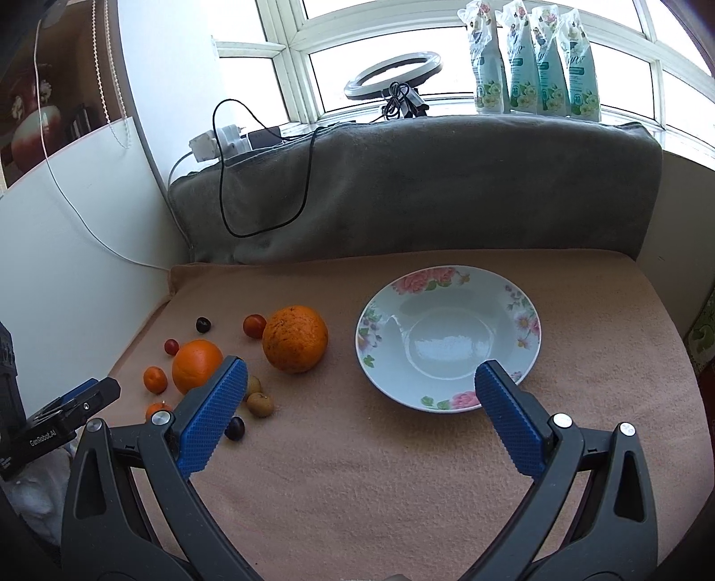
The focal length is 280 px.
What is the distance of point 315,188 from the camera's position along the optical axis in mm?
350

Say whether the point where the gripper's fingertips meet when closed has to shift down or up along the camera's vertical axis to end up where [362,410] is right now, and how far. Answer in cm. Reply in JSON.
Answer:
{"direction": "down", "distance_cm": 8.0}

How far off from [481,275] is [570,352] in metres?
0.136

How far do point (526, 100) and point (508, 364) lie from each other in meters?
0.435

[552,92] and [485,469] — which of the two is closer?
[485,469]

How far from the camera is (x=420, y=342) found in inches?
10.70

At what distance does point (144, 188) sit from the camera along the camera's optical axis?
400 mm

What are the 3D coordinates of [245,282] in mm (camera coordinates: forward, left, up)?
(447, 197, 0)

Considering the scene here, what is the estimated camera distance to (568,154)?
0.751ft

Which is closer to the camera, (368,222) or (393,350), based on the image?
(393,350)

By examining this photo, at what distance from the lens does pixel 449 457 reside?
175 mm

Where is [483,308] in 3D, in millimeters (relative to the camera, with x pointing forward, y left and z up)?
(277, -134, -28)

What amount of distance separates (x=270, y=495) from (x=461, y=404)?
177 millimetres

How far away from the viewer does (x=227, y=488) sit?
0.178 m

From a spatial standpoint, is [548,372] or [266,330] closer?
[548,372]

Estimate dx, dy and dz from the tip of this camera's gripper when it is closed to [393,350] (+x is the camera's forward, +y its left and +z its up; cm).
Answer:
(13.5, -3.2, -3.1)

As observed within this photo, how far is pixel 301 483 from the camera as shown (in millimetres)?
179

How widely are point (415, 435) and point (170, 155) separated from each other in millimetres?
643

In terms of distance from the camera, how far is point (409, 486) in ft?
0.535

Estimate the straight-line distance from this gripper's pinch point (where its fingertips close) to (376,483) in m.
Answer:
0.126

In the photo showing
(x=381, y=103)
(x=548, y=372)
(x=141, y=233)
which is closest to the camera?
(x=548, y=372)

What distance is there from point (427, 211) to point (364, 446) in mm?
272

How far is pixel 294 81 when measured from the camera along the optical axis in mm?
864

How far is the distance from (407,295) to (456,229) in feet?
0.375

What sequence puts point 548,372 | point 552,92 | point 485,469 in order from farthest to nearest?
1. point 552,92
2. point 548,372
3. point 485,469

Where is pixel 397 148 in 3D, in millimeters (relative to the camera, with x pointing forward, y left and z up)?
(288, -43, 153)

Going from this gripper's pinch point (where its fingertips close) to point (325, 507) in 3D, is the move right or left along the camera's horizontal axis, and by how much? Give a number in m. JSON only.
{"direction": "left", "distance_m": 0.027}
